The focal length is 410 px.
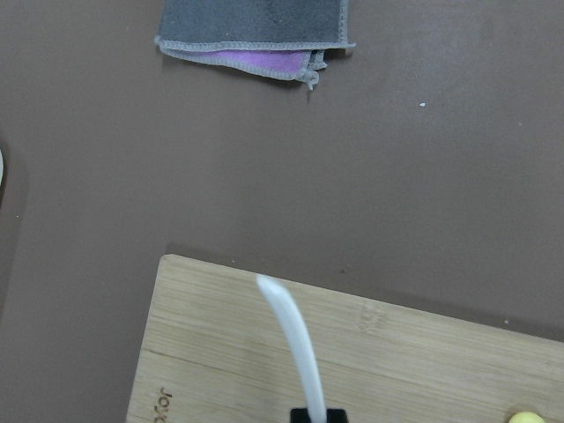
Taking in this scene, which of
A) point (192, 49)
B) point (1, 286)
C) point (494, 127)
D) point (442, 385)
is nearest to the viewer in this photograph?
point (442, 385)

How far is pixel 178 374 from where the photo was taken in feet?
0.879

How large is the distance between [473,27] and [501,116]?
6.3 cm

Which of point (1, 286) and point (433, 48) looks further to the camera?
point (1, 286)

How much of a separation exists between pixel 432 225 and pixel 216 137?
0.526 feet

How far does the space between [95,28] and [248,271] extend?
8.62 inches

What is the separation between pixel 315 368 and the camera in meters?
0.170

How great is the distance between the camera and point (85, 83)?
0.307 metres

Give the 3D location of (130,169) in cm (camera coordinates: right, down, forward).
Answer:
(-11.1, -3.0, 29.9)

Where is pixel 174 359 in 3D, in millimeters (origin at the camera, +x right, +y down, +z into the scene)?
(-72, 99, 269)

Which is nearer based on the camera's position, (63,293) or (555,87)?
(555,87)

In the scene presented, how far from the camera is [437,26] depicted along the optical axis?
27.3 cm

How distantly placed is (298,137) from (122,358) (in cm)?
20.1

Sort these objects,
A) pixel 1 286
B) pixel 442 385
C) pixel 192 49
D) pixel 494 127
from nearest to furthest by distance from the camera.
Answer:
pixel 442 385 < pixel 494 127 < pixel 192 49 < pixel 1 286

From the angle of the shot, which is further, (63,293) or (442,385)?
(63,293)

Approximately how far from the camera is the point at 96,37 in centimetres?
30.8

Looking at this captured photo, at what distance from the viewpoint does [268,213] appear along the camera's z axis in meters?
0.283

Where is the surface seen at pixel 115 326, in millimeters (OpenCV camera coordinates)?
(-121, 84, 294)

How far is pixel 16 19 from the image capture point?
1.046ft

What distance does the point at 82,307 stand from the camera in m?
0.298

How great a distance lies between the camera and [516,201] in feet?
0.856

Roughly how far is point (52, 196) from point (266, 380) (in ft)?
0.681

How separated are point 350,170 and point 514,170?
10.5 cm
